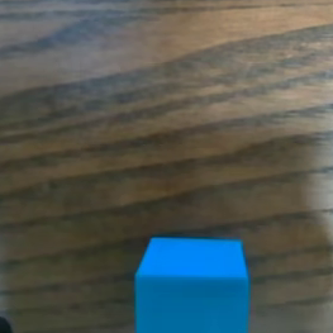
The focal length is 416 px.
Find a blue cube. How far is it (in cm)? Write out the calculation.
Pixel: (190, 305)
Edge pixels: (134, 304), (249, 307)
Size in the image = sqrt((249 - 134)**2 + (307 - 304)**2) = 115 px
Real size ~ 2.6 cm
Distance from the camera = focal length * real size / size in the image = 416 * 2.6 / 115 = 9.4 cm
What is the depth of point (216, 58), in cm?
10.4
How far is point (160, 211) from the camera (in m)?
0.11
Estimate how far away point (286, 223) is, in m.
0.12
